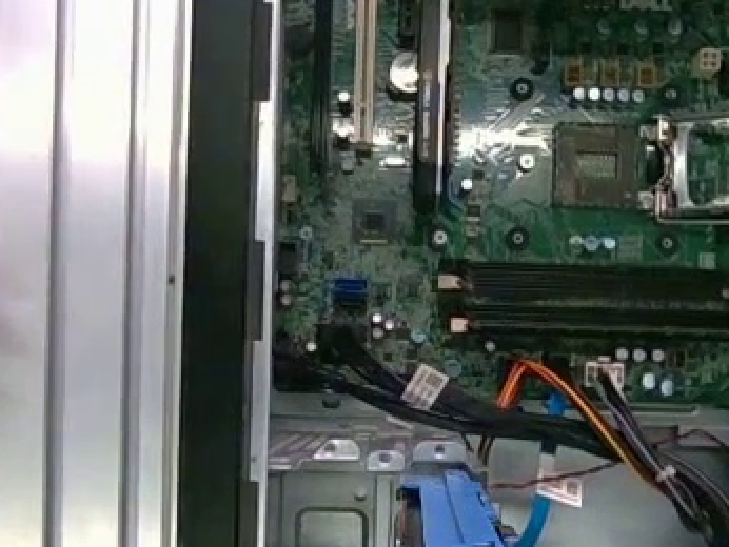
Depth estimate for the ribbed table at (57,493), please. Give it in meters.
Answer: The ribbed table at (57,493) sits about 0.433 m away.
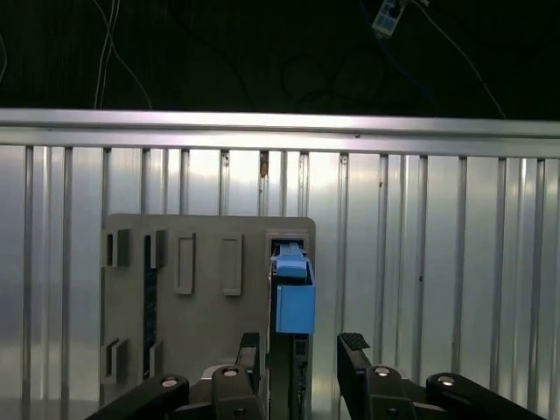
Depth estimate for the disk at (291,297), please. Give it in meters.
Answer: The disk at (291,297) sits about 0.190 m away.
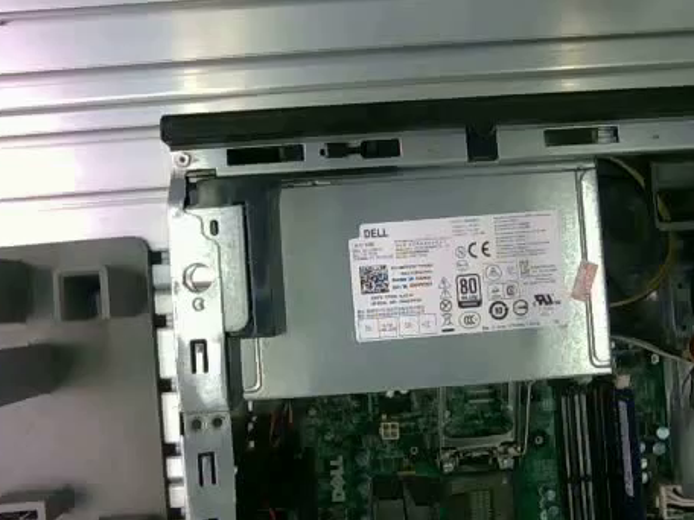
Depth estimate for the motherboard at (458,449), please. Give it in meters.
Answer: The motherboard at (458,449) sits about 0.349 m away.
